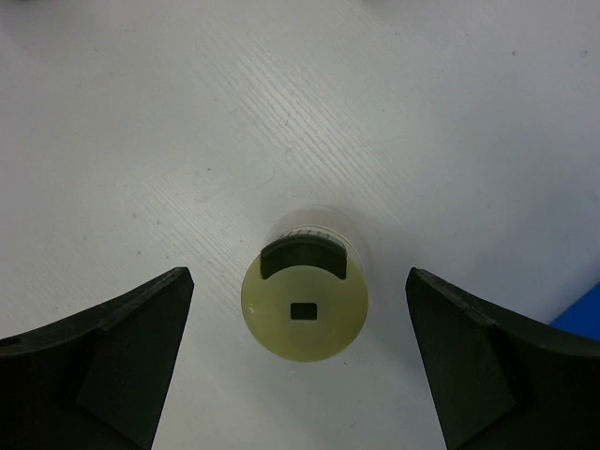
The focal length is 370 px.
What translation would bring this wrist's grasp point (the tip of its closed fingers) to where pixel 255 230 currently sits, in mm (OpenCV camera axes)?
(-27, -17, 90)

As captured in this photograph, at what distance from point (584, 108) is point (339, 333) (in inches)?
8.21

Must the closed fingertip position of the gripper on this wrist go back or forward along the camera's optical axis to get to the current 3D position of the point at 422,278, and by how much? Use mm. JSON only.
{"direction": "back", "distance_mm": 21}

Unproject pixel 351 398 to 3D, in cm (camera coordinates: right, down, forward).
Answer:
(3.6, 11.5, 24.1)

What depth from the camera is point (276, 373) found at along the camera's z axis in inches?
9.61

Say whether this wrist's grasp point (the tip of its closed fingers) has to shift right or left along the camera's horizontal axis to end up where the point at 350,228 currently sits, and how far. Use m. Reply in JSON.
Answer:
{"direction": "right", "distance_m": 0.034}

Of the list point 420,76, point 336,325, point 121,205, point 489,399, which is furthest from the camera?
point 121,205

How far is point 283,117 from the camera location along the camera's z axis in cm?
23.3

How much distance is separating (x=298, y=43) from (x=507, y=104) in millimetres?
133

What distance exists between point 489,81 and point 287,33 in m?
0.127

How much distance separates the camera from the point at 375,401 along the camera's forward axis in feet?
0.786

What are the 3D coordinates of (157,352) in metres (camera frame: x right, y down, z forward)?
(-0.043, 0.040, 0.114)

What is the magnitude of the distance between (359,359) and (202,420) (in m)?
0.115

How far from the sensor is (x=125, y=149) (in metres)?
0.243

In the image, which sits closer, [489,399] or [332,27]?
[489,399]

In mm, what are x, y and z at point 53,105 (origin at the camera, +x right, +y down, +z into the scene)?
(-163, -79, 245)

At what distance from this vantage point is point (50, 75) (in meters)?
0.244

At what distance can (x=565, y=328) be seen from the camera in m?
0.210

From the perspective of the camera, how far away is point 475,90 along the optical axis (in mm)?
222

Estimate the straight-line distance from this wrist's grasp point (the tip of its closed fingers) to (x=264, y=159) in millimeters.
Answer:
108

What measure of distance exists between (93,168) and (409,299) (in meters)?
0.217

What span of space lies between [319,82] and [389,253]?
11.5 cm

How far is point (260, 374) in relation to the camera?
24.5cm

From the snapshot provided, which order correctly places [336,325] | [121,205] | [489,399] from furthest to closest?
[121,205] → [336,325] → [489,399]

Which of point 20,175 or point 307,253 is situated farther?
point 20,175

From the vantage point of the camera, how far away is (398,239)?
23.2 centimetres

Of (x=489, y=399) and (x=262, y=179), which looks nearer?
(x=489, y=399)
